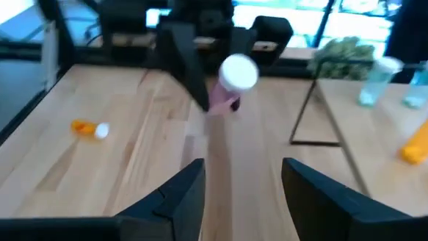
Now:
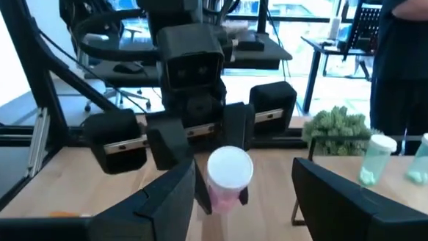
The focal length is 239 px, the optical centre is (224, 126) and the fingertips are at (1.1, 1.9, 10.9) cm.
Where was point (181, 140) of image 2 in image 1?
[191, 45]
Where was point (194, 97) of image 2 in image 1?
[207, 9]
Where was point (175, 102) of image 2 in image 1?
[187, 11]
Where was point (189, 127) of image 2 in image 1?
[199, 36]
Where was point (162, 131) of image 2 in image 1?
[174, 32]
